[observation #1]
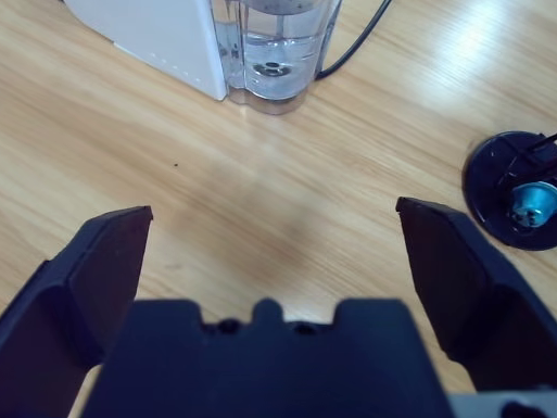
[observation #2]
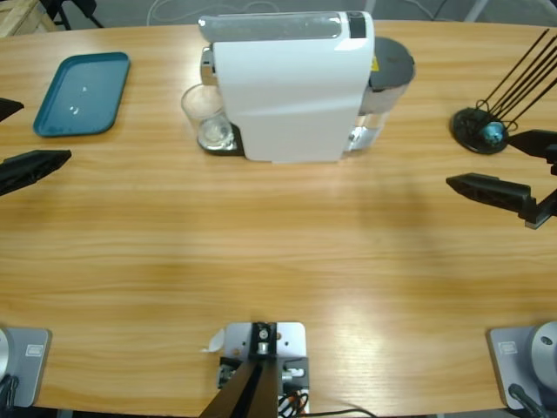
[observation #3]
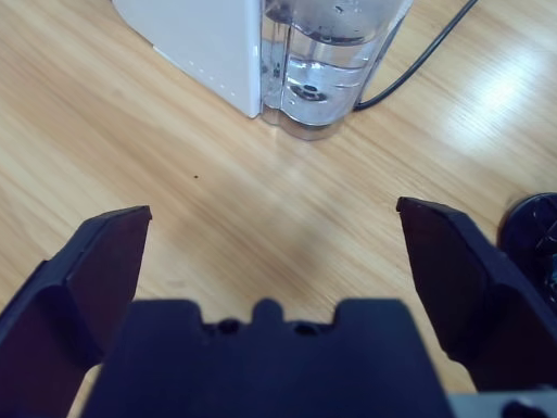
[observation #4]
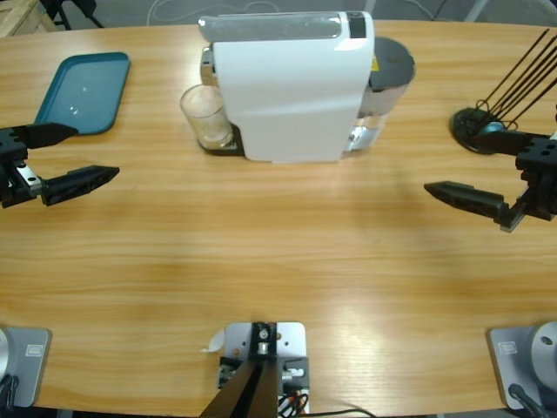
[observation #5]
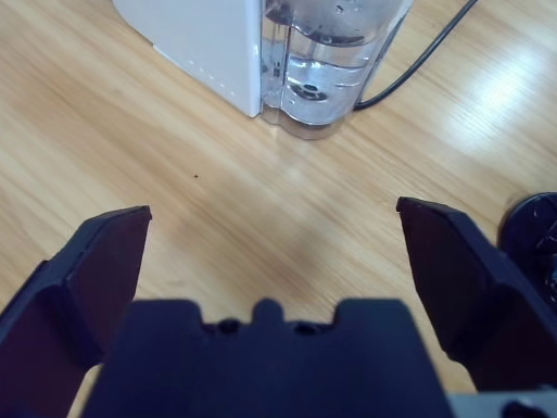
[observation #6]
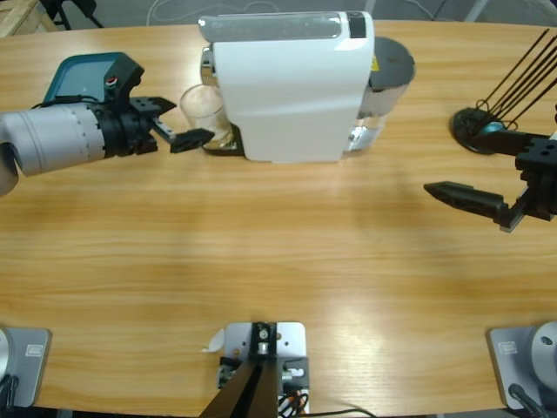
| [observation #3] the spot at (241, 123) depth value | 29.6 cm |
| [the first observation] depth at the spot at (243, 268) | 27.2 cm |
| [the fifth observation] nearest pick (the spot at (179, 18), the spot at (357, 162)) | the spot at (179, 18) |
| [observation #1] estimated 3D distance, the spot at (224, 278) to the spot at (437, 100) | 26.1 cm |
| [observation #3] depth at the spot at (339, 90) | 23.8 cm |
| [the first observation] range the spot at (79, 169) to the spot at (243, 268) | 17.4 cm |
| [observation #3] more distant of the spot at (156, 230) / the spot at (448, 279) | the spot at (156, 230) |
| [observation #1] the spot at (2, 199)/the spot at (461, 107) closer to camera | the spot at (2, 199) |
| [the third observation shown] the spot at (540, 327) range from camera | 6.4 cm |
